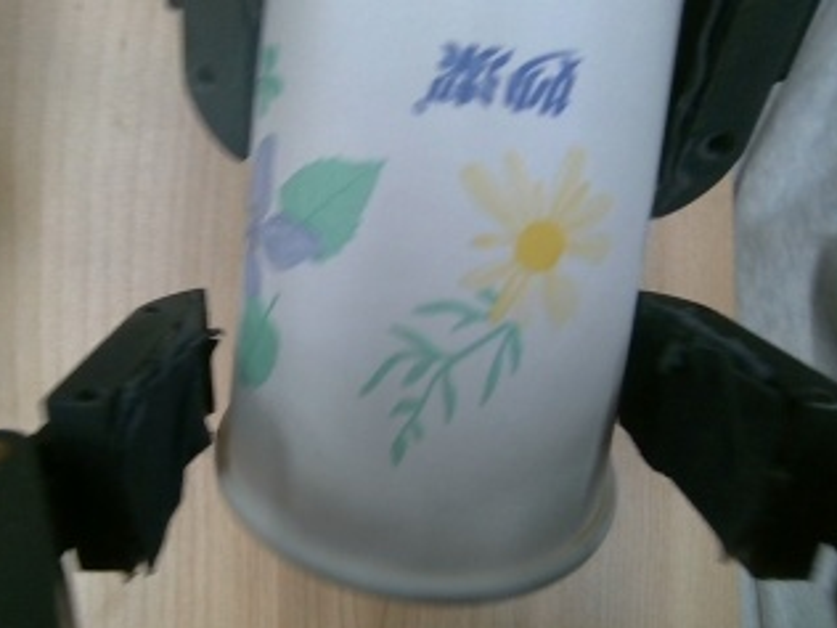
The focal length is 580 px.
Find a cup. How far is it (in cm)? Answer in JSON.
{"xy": [456, 128], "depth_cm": 5.6}
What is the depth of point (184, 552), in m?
0.171
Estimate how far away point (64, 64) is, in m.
0.176
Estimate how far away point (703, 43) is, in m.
0.075
